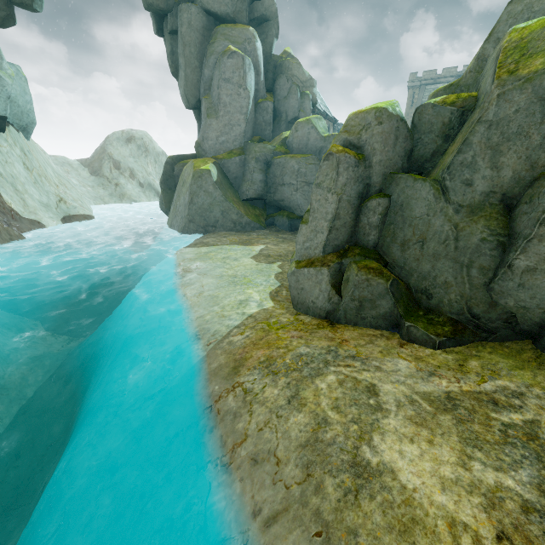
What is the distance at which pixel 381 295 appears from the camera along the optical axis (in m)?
6.65

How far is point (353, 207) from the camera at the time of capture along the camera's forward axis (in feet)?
24.9

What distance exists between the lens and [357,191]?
24.5 ft

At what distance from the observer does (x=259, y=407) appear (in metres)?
4.98

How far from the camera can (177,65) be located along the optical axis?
25812 millimetres

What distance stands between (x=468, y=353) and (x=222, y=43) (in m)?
28.8

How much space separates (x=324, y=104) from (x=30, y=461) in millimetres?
50437

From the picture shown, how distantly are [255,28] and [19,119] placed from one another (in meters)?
23.5

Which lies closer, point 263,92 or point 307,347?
point 307,347

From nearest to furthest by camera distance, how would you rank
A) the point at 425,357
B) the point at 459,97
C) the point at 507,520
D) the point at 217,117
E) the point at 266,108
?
the point at 507,520 < the point at 425,357 < the point at 459,97 < the point at 217,117 < the point at 266,108

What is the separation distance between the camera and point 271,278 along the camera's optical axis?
11891 millimetres

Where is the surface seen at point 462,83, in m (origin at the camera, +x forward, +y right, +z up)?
(8.27, 5.77, 5.75)

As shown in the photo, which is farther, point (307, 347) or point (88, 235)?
point (88, 235)

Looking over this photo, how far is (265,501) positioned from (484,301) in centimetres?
552

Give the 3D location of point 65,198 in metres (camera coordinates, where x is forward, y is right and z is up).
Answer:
(28.19, -21.45, 7.62)

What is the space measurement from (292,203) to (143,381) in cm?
1799

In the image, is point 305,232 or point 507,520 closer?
point 507,520

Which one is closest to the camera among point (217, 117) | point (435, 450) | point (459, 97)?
point (435, 450)

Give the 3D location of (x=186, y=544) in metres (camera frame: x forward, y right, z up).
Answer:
(3.95, -1.24, -3.94)

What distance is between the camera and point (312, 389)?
4961 mm

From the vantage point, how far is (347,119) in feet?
25.7

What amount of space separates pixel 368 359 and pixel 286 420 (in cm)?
216

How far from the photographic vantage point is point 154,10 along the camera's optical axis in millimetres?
22750
